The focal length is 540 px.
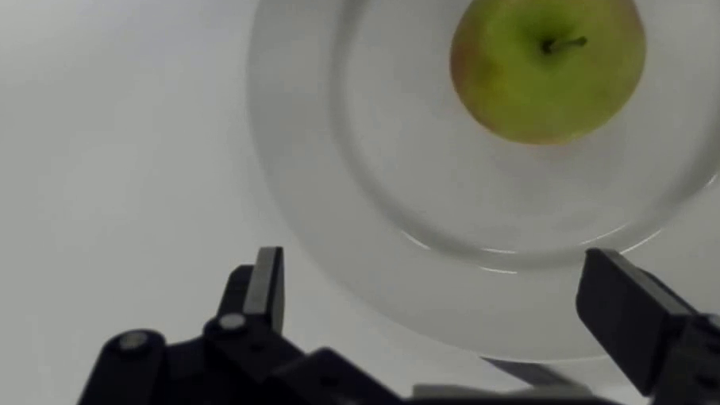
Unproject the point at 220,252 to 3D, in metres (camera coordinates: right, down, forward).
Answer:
(-0.082, 0.029, 0.312)

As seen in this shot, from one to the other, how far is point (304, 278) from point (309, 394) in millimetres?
215

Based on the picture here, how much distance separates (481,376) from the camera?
0.280 m

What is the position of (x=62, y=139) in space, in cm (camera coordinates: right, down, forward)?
(-19.0, -4.0, 33.4)

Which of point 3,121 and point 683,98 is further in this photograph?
point 3,121

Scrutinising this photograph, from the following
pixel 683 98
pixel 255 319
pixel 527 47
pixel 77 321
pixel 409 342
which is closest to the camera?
pixel 255 319

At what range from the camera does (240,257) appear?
0.309m

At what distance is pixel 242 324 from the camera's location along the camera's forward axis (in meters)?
0.111

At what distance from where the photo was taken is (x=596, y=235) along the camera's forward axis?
252mm

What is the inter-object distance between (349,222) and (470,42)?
107 mm

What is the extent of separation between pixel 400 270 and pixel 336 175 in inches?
2.21

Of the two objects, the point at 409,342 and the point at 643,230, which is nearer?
the point at 643,230

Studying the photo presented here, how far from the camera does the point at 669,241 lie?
24.0 cm

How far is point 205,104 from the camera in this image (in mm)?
305

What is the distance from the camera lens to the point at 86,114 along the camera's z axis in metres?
0.328

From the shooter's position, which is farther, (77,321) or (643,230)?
(77,321)

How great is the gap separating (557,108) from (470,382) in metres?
0.153

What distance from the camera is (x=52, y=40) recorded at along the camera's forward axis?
1.082 ft

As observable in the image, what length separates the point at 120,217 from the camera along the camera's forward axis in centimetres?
32.8

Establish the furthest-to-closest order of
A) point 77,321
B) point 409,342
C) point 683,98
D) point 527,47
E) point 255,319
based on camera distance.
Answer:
1. point 77,321
2. point 409,342
3. point 683,98
4. point 527,47
5. point 255,319

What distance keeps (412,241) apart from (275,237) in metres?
0.081

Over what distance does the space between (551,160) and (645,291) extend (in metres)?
0.130

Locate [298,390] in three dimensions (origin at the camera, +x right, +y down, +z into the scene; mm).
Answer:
(-10, 30, 87)
